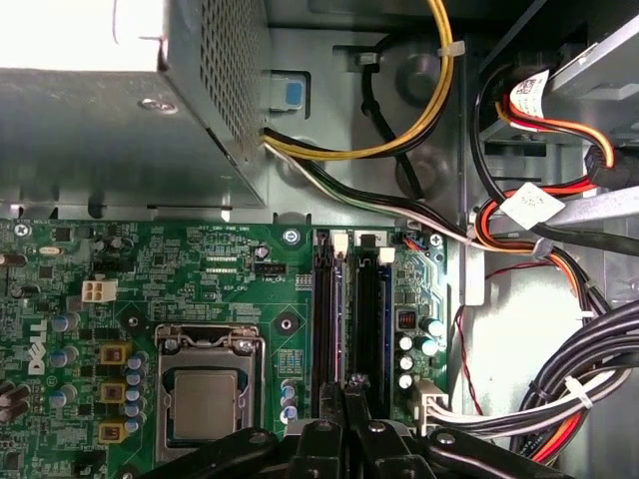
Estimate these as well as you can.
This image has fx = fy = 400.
more distant: the metal power supply at pixel x=101, y=131 or the motherboard at pixel x=151, y=270:
The motherboard
distance camera to the spot at pixel x=82, y=409:
19.1 cm
camera range to the processor socket at pixel x=205, y=400:
18.8 cm
the ram at pixel x=370, y=299 ↔ the spot at pixel x=594, y=52 distance:
12.4 cm
the spot at pixel x=458, y=242 camera range:
20.8 cm
camera depth of the ram at pixel x=370, y=299:
18.7 cm
camera-to-spot at pixel x=17, y=451 distance:
18.9 cm
